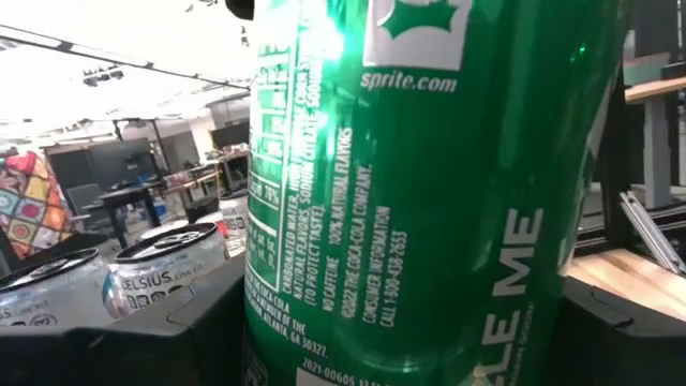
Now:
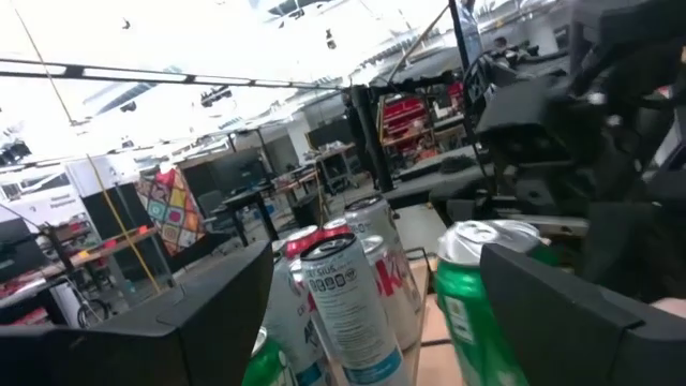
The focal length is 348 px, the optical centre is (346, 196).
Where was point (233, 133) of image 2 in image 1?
[121, 121]
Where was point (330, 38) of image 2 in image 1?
[244, 34]
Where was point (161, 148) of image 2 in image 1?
[20, 127]
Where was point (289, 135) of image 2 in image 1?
[192, 132]
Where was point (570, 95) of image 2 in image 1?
moved
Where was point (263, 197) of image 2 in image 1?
[152, 196]
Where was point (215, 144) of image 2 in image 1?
[99, 131]
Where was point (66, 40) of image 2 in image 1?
out of view
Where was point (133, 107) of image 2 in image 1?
out of view
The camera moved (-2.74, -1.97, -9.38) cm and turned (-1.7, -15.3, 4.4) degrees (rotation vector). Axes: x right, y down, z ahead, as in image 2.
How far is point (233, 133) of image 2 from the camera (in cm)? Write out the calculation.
In image 1: (121, 121)
Lens distortion: small
Corrected for the turn = (121, 121) rotated by (1.7, 15.3, -4.4) degrees = (230, 132)
Parallax in x = 230 - 233 = -3 px, too small to triangulate
Depth by eye ≈ 517.8 cm
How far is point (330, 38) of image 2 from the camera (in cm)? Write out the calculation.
In image 1: (244, 34)
Lens distortion: small
Corrected for the turn = (244, 34) rotated by (1.7, 15.3, -4.4) degrees = (327, 33)
Parallax in y = 33 - 38 = -5 px, too small to triangulate
Depth by eye ≈ 499.7 cm
